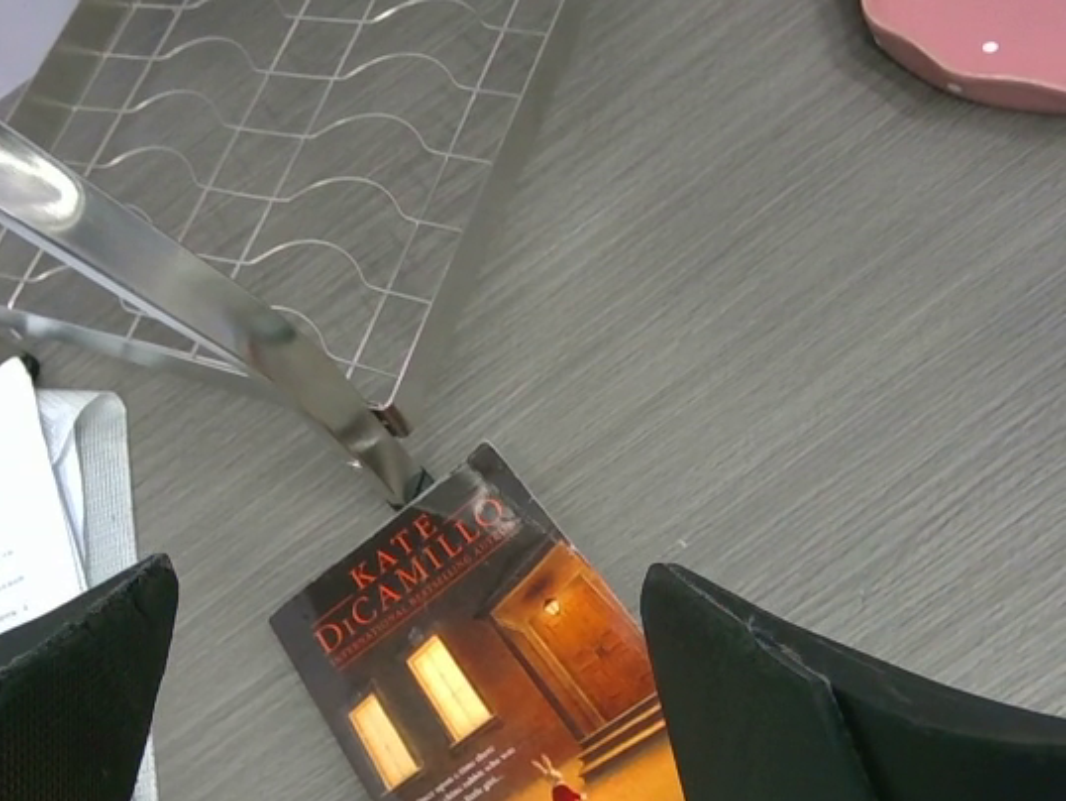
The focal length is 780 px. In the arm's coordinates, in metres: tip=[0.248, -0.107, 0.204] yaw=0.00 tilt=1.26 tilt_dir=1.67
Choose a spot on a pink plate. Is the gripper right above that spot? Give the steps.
Pink plate: at (989, 50)
Where the gripper would land: (543, 680)
Offset right in the picture ≈ 0.216 m
Offset up in the picture ≈ 0.271 m
Picture right, in the arm's axes = (cos(yaw), sin(yaw)) = (cos(0.00), sin(0.00)) = (1.000, 0.000)
Picture up, in the arm's axes = (-sin(yaw), cos(yaw)) = (0.000, 1.000)
Move = offset right × picture right + offset up × picture up = 0.216 × (1.000, 0.000) + 0.271 × (0.000, 1.000) = (0.216, 0.271) m
Target = tip + move = (0.248, -0.107) + (0.216, 0.271) = (0.464, 0.164) m
Distance to move = √(0.216² + 0.271²) = 0.347 m
Lined up (within 0.02 m)? 0.347 ≥ 0.02, so no
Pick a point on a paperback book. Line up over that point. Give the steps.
Paperback book: at (474, 665)
Where the gripper would land: (543, 680)
Offset right in the picture ≈ -0.028 m
Offset up in the picture ≈ 0.007 m
Picture right, in the arm's axes = (cos(yaw), sin(yaw)) = (cos(0.00), sin(0.00)) = (1.000, 0.000)
Picture up, in the arm's axes = (-sin(yaw), cos(yaw)) = (0.000, 1.000)
Move = offset right × picture right + offset up × picture up = -0.028 × (1.000, 0.000) + 0.007 × (0.000, 1.000) = (-0.028, 0.007) m
Target = tip + move = (0.248, -0.107) + (-0.028, 0.007) = (0.220, -0.100) m
Distance to move = √((-0.028)² + 0.007²) = 0.029 m
Lined up before moving (within 0.02 m)? 0.029 ≥ 0.02, so no
